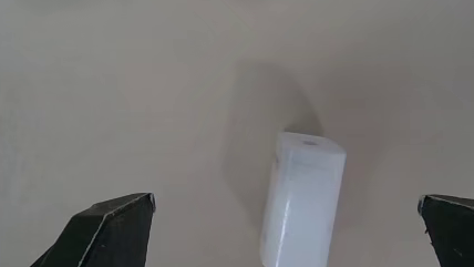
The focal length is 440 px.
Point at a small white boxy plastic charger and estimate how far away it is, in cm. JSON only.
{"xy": [308, 165], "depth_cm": 16.0}
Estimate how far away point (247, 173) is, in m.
0.181
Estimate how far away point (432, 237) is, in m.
0.099
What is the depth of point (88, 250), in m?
0.068
